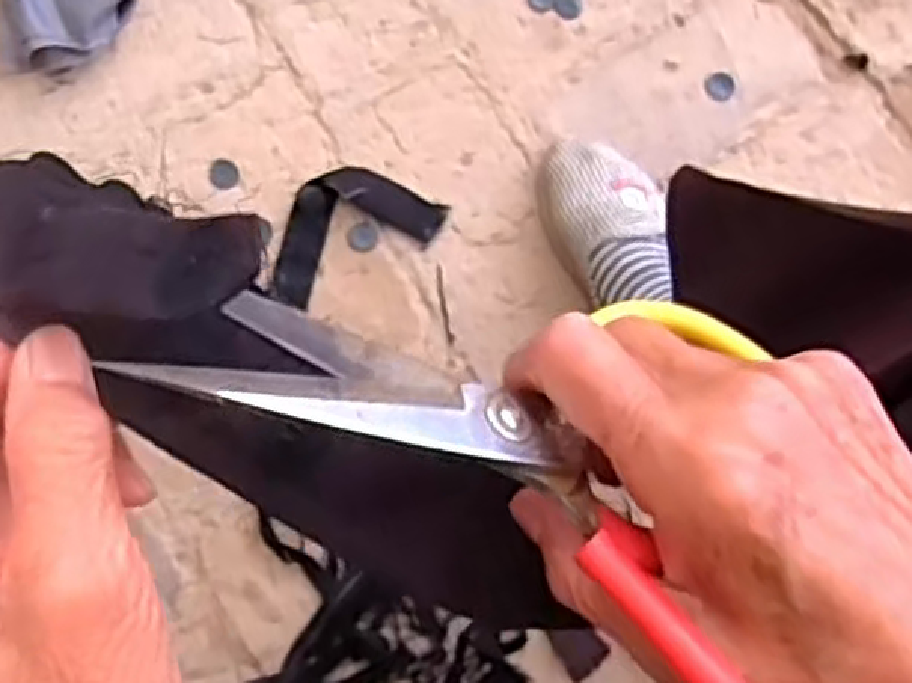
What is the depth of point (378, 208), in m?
0.761
